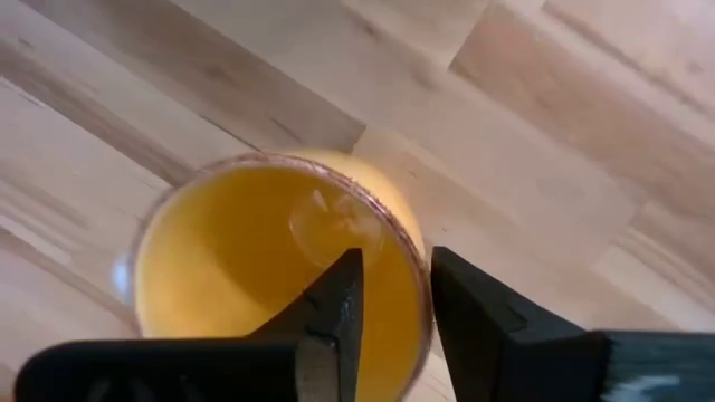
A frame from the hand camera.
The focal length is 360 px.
Q1. Depth estimate for the point at x=608, y=160, please. Answer in m. Tell me briefly.
A1. The distance from the camera to the point at x=608, y=160 is 0.176 m.

Q2. what depth is the point at x=407, y=143 at
Answer in m. Tell me briefly.
A2. Looking through the camera, the point at x=407, y=143 is about 0.187 m away.

Q3. What is the distance between the camera and the point at x=602, y=84 (m)? Tell me briefly.
A3. The depth of the point at x=602, y=84 is 0.170 m.

Q4. The point at x=370, y=153 — depth (m)? Tell me briefly.
A4. The distance from the camera to the point at x=370, y=153 is 0.190 m.

